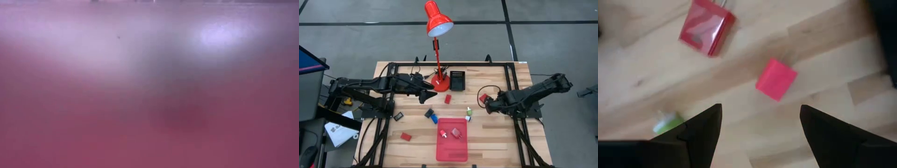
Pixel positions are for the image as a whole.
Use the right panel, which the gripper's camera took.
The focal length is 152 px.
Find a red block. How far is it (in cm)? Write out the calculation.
Position in the image: (775, 80)
Endpoints: (766, 94), (785, 64)
Size in the image = √((785 − 766)² + (94 − 64)²) = 36 px
Physical size ≈ 3.9 cm
Depth = focal length × physical size / size in the image = 152 × 3.9 / 36 = 16.5 cm
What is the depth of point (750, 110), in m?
0.210
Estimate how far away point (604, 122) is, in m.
0.247
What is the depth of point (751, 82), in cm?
20.1
